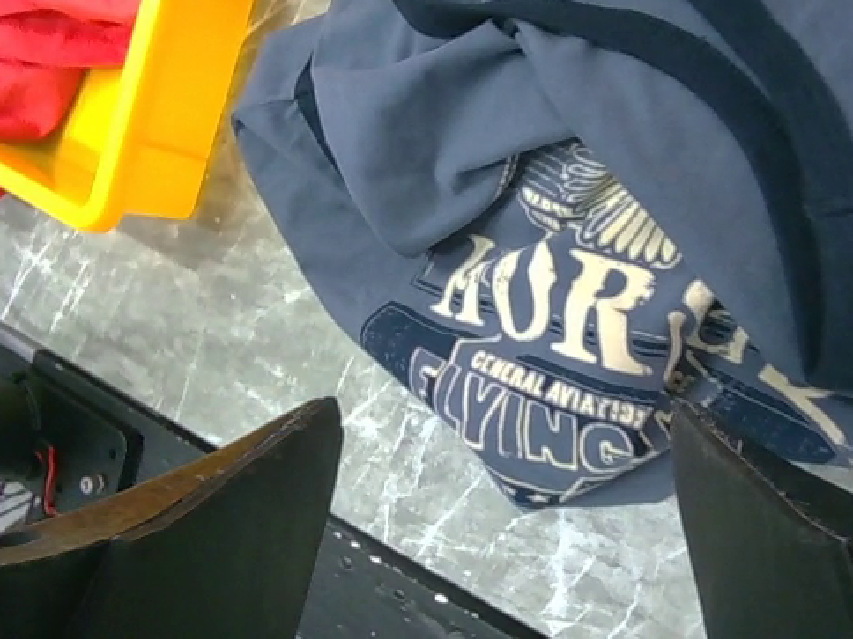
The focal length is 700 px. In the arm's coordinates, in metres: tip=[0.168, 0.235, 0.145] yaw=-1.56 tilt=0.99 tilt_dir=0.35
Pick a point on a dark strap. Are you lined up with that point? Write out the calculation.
Dark strap: at (788, 125)
Where the gripper would land if lowered vertically: (616, 399)
Gap right in the picture ≈ 0.051 m
Gap up in the picture ≈ 0.078 m
Picture right, in the arm's axes = (cos(yaw), sin(yaw)) = (cos(-1.56), sin(-1.56)) = (0.011, -1.000)
Picture up, in the arm's axes = (-sin(yaw), cos(yaw)) = (1.000, 0.011)
Move = gap right × picture right + gap up × picture up = 0.051 × (0.011, -1.000) + 0.078 × (1.000, 0.011) = (0.079, -0.050) m
Goal = tip + move = (0.168, 0.235) + (0.079, -0.050) = (0.247, 0.185) m
Distance to move = √(0.079² + (-0.050)²) = 0.093 m
Lined up (within 0.02 m)? 0.093 ≥ 0.02, so no
